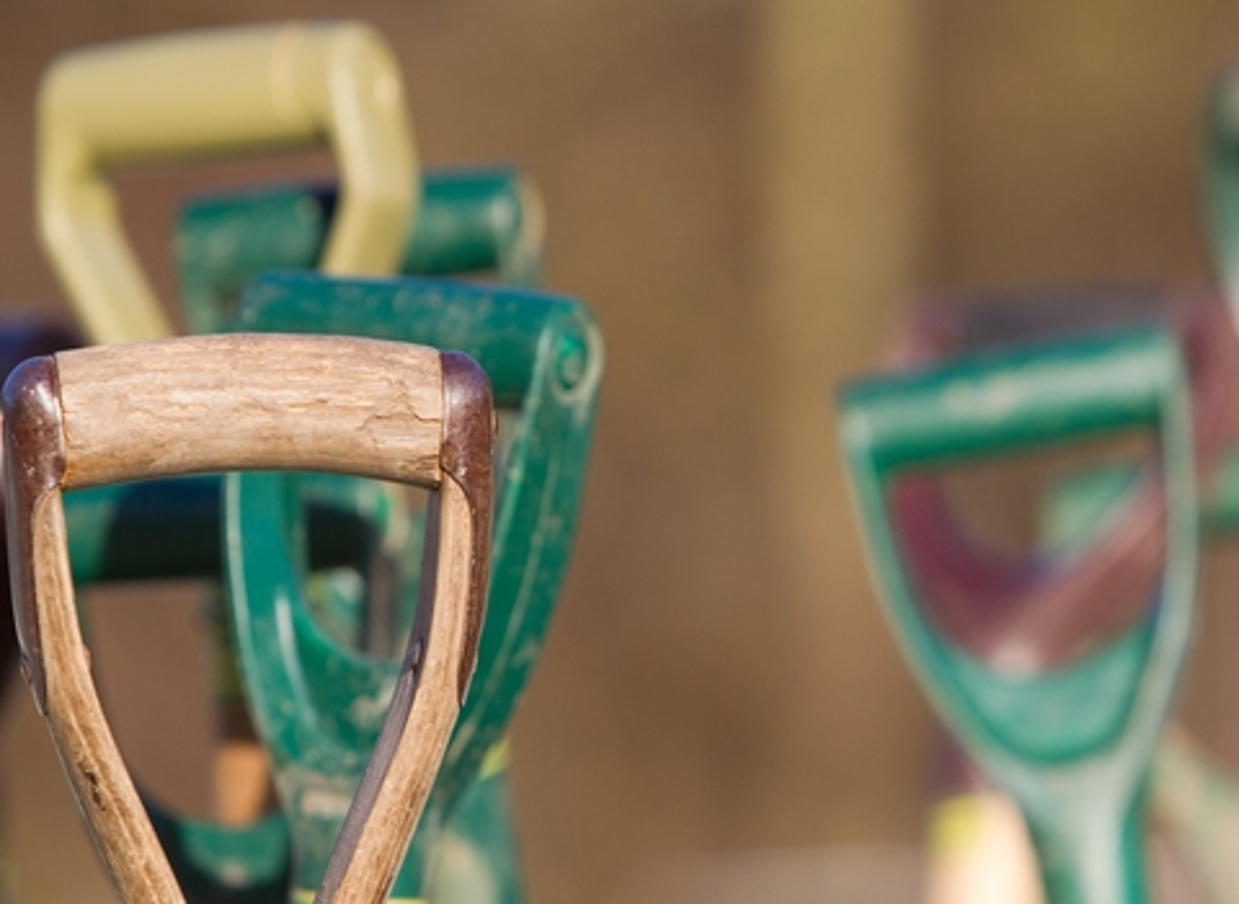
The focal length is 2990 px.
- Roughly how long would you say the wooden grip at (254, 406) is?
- 8.7 centimetres.
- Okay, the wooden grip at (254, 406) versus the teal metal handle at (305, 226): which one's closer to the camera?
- The wooden grip.
